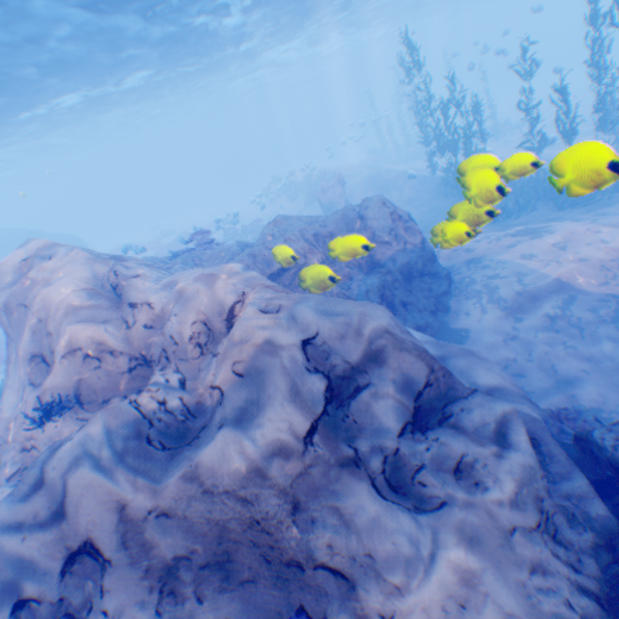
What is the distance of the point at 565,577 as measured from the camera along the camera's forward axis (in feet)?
16.0

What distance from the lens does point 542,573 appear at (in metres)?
4.75

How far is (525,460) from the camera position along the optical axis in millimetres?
5297

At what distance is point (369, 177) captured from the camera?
88.9 feet

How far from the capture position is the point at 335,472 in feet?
16.2

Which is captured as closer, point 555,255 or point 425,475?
point 425,475

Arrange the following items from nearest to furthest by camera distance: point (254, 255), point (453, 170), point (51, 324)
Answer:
point (51, 324)
point (254, 255)
point (453, 170)

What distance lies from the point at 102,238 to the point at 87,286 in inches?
2577

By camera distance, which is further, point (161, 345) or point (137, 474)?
point (161, 345)

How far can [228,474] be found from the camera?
192 inches

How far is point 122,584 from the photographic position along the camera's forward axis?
4849 millimetres

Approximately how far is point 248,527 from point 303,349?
2.01m

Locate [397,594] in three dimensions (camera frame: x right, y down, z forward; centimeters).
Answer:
(80, 267, 455)

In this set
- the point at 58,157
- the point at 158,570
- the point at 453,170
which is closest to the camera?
the point at 158,570

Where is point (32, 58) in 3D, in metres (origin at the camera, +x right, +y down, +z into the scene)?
(-12.48, -11.36, 18.47)

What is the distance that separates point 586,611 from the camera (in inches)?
187

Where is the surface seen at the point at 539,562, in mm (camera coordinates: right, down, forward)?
(2243, 2460, 4820)

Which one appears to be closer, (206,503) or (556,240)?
(206,503)

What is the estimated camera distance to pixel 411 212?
22194 mm

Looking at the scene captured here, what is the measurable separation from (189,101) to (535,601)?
5584 cm

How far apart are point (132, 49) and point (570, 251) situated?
23176mm

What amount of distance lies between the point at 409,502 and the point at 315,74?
267ft

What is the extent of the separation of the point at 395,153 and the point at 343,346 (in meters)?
41.1
